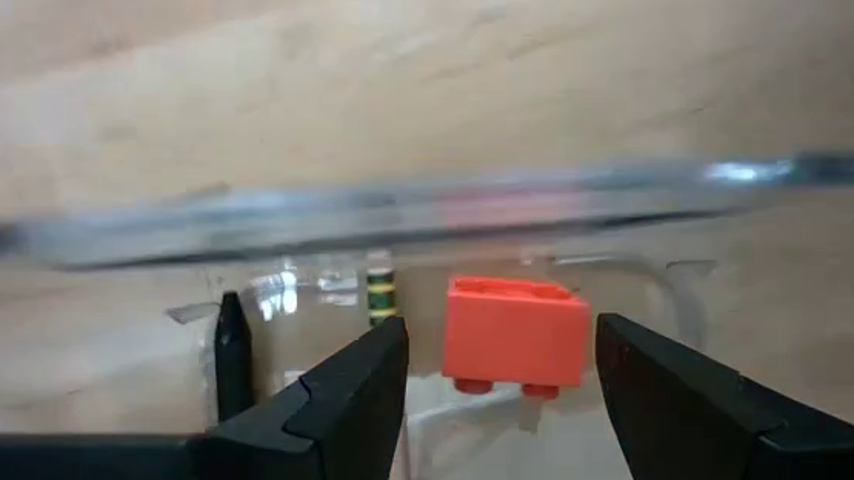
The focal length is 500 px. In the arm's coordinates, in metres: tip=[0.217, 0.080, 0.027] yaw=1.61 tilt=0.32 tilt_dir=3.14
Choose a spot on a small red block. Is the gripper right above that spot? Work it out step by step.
Small red block: at (516, 333)
Spot straight below the gripper: (506, 338)
Error right in the image ≈ 0.002 m
Error up in the image ≈ 0.001 m
Image right, in the arm's axes = (cos(yaw), sin(yaw)) = (cos(1.61), sin(1.61)) = (-0.039, 0.999)
Image up, in the arm's axes = (-sin(yaw), cos(yaw)) = (-0.999, -0.039)
Move = error right * image right + error up * image up = 0.002 * (-0.039, 0.999) + 0.001 * (-0.999, -0.039) = (-0.001, 0.002) m
Target = tip + move = (0.217, 0.080) + (-0.001, 0.002) = (0.216, 0.082) m
Length of the move = sqrt((-0.001)^2 + 0.002^2) = 0.002 m
Lined up (within 0.02 m)? 0.002 < 0.02, so yes
